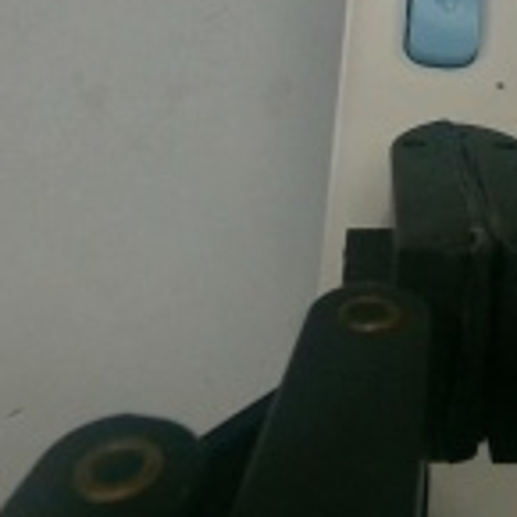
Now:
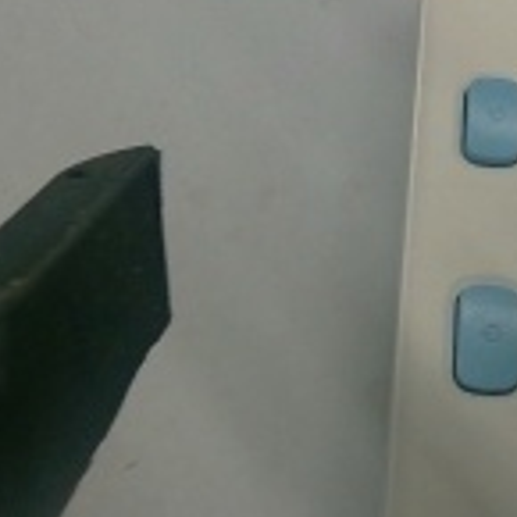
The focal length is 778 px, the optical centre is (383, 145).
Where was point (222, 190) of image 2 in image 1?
[124, 90]
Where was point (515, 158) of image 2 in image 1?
[468, 57]
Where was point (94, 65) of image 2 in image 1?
out of view
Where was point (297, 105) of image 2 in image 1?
out of view
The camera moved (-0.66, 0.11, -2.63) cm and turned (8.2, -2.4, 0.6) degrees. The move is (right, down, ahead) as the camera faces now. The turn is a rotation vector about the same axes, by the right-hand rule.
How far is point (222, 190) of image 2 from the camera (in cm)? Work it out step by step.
In image 1: (124, 90)
Lens distortion: small
With the camera's turn undone = (124, 90) rotated by (-8.2, 2.4, -0.6) degrees = (160, 204)
Disparity in x = 160 - 222 = -62 px
Pixels from centre = 160 - 383 = -223 px
Depth = (focal length · move right - pixels from centre · move ahead) / disparity = (778 · (-0.66) - (-223) · (-2.63)) / (-62) = (-513.48 - 586.49) / (-62) = -1099.97 / (-62) = 17.7 cm
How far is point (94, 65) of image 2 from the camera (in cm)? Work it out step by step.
In image 1: out of view, so can't triangulate
Depth ≈ 19.0 cm
